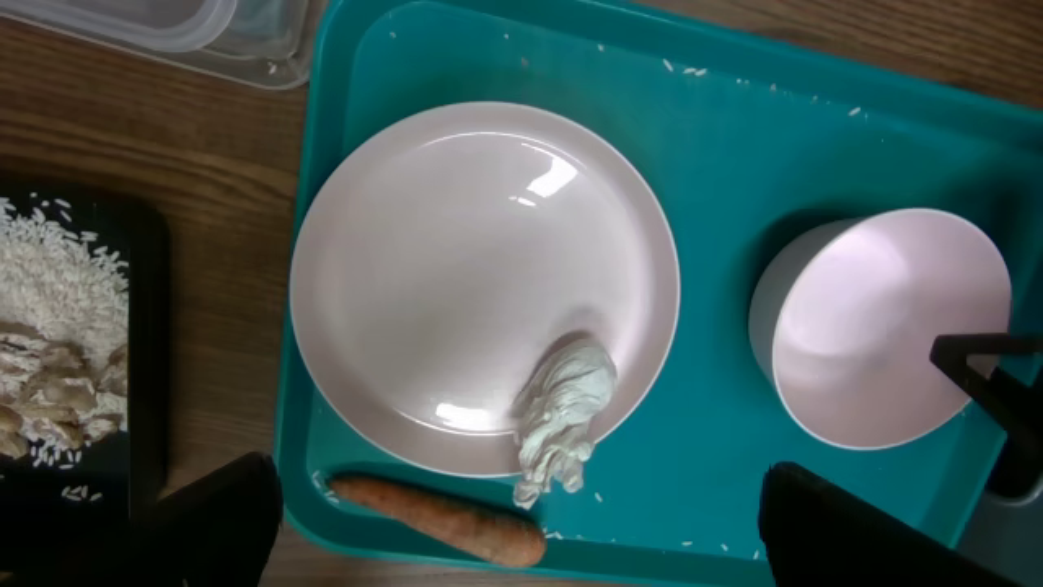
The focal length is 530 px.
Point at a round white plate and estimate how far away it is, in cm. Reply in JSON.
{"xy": [483, 250], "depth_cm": 26.5}
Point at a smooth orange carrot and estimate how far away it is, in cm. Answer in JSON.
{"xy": [494, 535], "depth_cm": 28.8}
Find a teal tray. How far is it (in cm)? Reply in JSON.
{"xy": [779, 139], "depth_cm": 26.7}
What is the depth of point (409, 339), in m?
0.272
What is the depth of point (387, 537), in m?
0.298
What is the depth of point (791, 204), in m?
0.277
